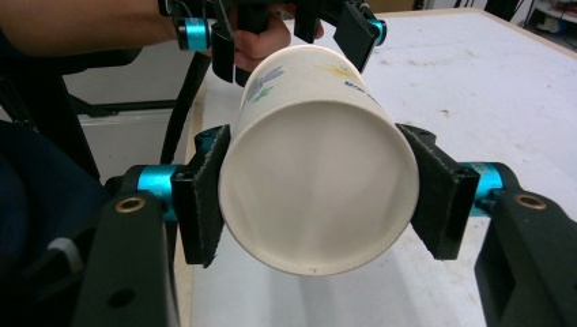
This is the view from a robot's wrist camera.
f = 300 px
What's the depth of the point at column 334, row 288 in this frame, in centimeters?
18.0 cm or so.
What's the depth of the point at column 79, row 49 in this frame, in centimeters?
32.9 cm or so.
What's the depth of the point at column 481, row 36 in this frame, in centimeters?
47.3 cm or so.
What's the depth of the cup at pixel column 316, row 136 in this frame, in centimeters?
7.8 cm or so.
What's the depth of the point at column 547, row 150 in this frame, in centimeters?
27.0 cm or so.
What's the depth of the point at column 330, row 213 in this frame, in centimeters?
8.8 cm or so.
